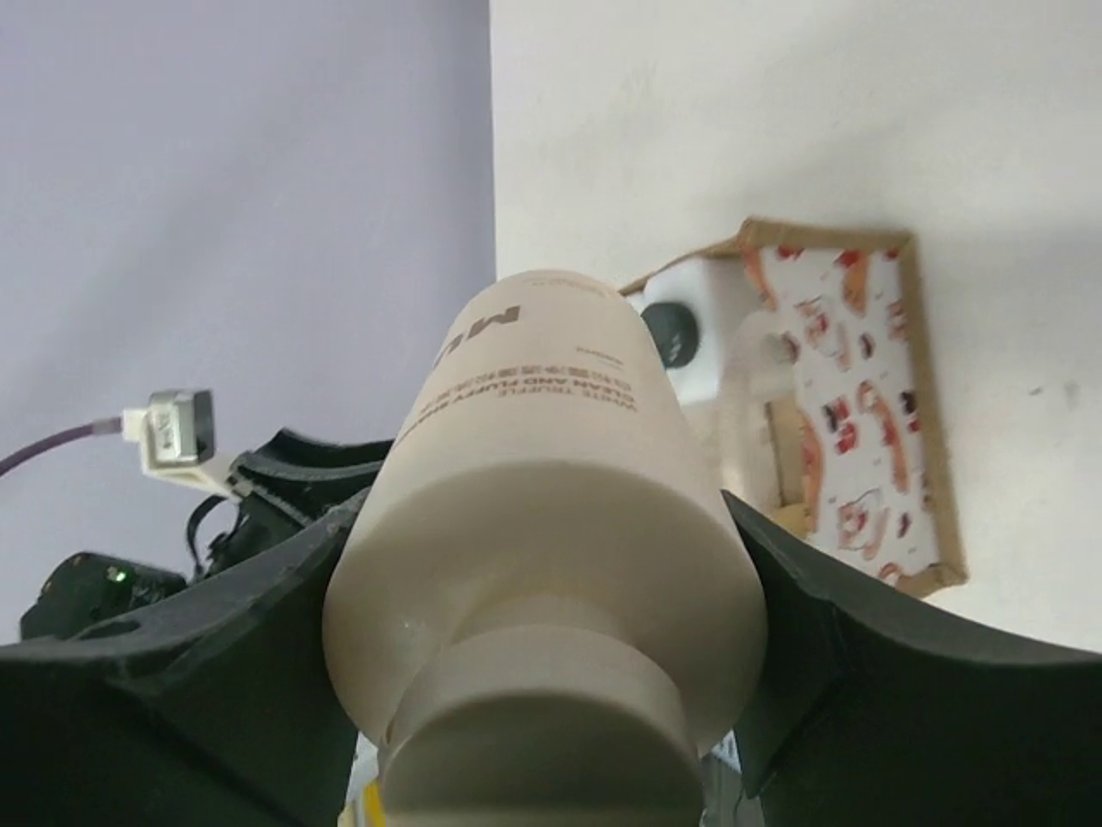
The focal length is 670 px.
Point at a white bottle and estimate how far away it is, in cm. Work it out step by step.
Position in the image: (544, 603)
Edges: (347, 546), (745, 550)
Size in the image = sqrt((745 - 347)**2 + (550 - 546)**2) = 398 px
True size ~ 5.5 cm
Distance = focal length * true size / size in the image = 670 * 5.5 / 398 = 9.3 cm
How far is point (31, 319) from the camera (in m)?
0.639
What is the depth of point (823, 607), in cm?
8.1
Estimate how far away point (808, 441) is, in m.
0.320
